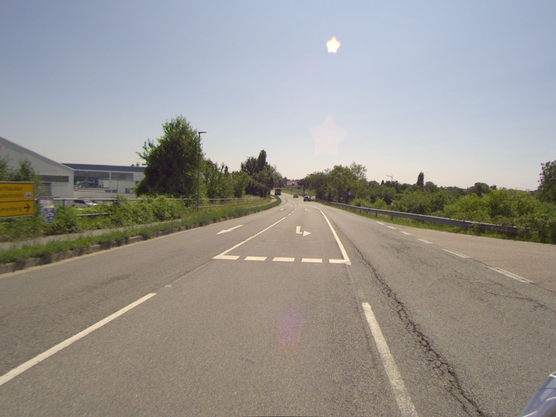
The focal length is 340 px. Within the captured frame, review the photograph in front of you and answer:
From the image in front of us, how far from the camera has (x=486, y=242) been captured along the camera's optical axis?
12.8 meters

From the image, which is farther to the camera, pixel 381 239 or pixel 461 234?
pixel 461 234

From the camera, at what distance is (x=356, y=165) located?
67.4 meters

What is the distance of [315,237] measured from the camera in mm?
13032

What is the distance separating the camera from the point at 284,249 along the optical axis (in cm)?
985

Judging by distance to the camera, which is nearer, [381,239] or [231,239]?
[231,239]

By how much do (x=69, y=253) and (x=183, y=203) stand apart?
15341mm

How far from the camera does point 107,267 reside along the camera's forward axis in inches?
283

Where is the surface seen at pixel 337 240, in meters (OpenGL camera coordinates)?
(2.10, -1.08, -12.19)

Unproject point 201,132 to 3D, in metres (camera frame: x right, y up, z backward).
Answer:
(-5.75, 5.50, -25.89)

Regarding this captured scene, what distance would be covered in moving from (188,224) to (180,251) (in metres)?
6.87

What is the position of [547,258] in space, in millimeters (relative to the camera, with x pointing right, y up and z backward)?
(7349, -1293, -9289)

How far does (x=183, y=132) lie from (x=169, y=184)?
3.86 m

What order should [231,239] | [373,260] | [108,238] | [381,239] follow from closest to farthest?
[373,260], [108,238], [231,239], [381,239]

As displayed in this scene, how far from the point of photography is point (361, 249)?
10.1 m

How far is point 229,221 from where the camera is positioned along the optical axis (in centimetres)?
2092

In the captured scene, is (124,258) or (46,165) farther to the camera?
(46,165)

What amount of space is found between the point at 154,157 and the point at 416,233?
19.6 metres

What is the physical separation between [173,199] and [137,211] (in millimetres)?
4974

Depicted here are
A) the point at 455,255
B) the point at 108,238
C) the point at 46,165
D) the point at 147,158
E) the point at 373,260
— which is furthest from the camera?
the point at 46,165

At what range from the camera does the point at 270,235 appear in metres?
13.7

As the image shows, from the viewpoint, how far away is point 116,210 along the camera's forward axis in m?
15.3

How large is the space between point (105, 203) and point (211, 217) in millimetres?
5738
